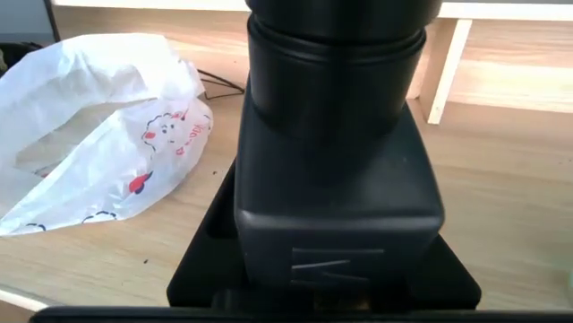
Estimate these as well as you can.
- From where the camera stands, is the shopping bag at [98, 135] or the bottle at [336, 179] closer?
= bottle
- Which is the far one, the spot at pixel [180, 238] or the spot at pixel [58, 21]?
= spot at pixel [58, 21]
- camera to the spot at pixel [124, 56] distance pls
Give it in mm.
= 433
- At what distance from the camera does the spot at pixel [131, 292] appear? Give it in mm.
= 245
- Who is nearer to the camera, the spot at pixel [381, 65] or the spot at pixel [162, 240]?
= spot at pixel [381, 65]
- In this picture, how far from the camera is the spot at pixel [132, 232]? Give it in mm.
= 294
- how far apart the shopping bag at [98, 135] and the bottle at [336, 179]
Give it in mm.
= 290
